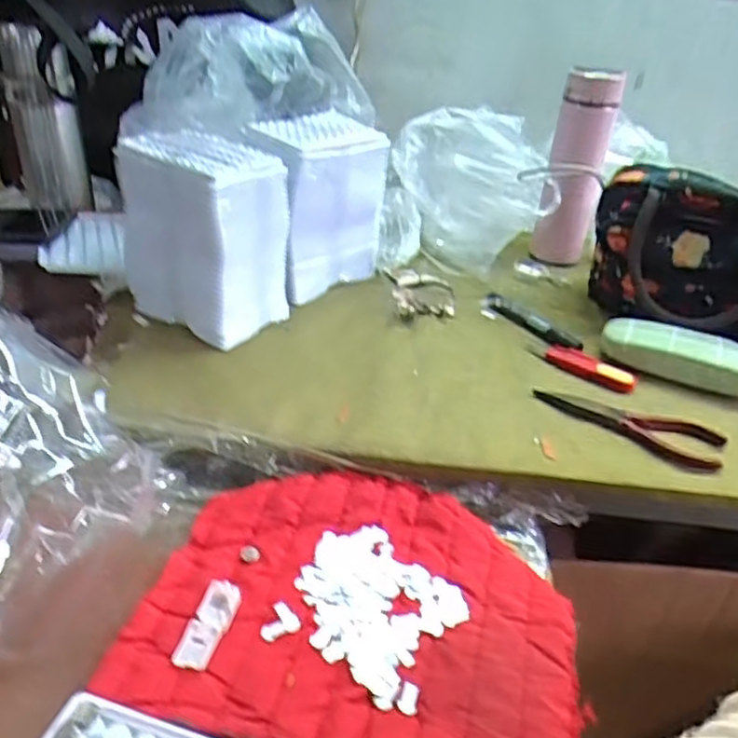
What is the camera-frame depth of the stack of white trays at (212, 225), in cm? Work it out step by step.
Opposite edges: (206, 132), (206, 343)
True size across the view ≈ 20.3 cm
Size in pixels = 343 - 132 = 211 px
Focal length ≈ 670 px
Distance = focal length × true size / size in pixels = 670 × 20.3 / 211 = 64.5 cm
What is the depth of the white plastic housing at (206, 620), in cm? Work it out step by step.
Opposite edges: (232, 583), (184, 669)
True size across the view ≈ 6.0 cm
Size in pixels = √((232 - 184)² + (669 - 583)²) = 98 px
Distance = focal length × true size / size in pixels = 670 × 6.0 / 98 = 41.0 cm
